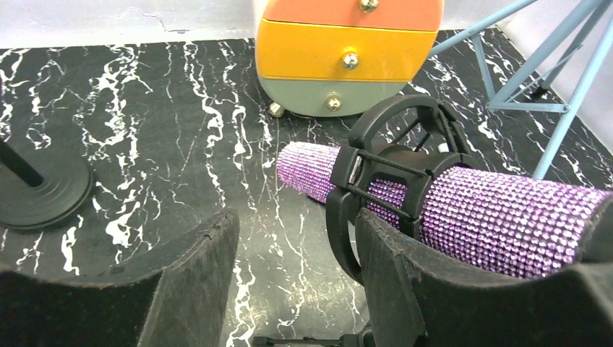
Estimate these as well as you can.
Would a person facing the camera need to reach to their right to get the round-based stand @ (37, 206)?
yes
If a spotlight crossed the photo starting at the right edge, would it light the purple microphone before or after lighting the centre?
before
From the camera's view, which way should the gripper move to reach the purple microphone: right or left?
right
